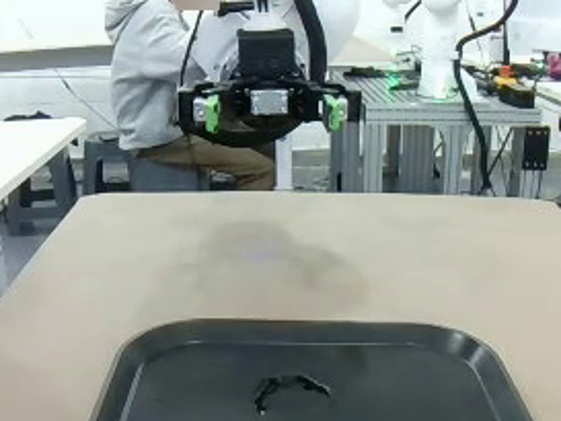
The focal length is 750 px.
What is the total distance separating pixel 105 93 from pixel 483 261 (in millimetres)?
3012

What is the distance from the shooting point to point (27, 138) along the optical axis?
117.8cm

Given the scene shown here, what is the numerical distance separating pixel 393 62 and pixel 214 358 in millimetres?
2481

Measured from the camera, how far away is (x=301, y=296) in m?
0.63

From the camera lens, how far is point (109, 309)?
602 millimetres

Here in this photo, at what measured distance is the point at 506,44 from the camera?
272.3cm

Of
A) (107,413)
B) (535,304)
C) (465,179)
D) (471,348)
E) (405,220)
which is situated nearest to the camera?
(107,413)

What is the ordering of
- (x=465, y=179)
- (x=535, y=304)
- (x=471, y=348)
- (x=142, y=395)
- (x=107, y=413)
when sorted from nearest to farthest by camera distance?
1. (x=107, y=413)
2. (x=142, y=395)
3. (x=471, y=348)
4. (x=535, y=304)
5. (x=465, y=179)

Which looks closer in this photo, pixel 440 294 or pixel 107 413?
pixel 107 413

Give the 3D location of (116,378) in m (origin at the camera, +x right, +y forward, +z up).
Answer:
(-0.107, 0.470, -0.110)

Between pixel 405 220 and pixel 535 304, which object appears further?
pixel 405 220

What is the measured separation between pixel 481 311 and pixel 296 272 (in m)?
0.17

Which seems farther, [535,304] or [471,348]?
[535,304]

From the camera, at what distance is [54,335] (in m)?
0.55

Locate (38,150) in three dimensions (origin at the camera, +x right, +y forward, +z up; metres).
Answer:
(-0.368, 1.098, 0.096)

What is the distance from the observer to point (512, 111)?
236.6cm

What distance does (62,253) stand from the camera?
724mm

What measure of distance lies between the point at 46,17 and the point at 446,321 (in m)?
3.56

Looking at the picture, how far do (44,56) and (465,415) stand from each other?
3.23m

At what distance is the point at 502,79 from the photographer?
102.13 inches

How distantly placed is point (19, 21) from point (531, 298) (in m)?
3.62

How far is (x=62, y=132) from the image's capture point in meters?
1.22

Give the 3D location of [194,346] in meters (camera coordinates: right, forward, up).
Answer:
(-0.063, 0.539, -0.100)
